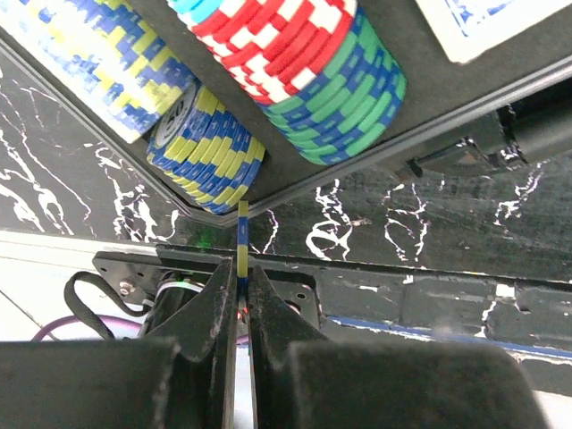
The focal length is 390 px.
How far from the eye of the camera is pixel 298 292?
0.950 feet

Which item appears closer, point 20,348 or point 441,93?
point 20,348

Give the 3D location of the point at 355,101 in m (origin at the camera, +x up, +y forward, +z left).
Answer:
(0.029, 0.103, -0.018)

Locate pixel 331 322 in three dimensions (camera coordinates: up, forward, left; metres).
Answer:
(-0.086, 0.312, -0.035)

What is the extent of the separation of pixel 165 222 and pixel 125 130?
15.4cm

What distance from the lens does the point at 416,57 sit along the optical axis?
104 millimetres

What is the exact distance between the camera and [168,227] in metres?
0.27

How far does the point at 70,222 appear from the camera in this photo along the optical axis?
0.30 m

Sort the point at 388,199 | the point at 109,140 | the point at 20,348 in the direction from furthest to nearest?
the point at 388,199 → the point at 109,140 → the point at 20,348

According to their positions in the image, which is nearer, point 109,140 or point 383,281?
point 109,140

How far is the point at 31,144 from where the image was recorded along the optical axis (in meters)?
0.24

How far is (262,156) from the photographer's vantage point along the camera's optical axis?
13.9cm

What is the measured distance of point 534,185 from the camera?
0.604ft

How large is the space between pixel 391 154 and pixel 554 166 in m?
0.10

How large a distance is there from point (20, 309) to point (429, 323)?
19.69 inches

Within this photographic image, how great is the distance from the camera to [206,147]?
0.419 ft

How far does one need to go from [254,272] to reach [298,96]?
54mm
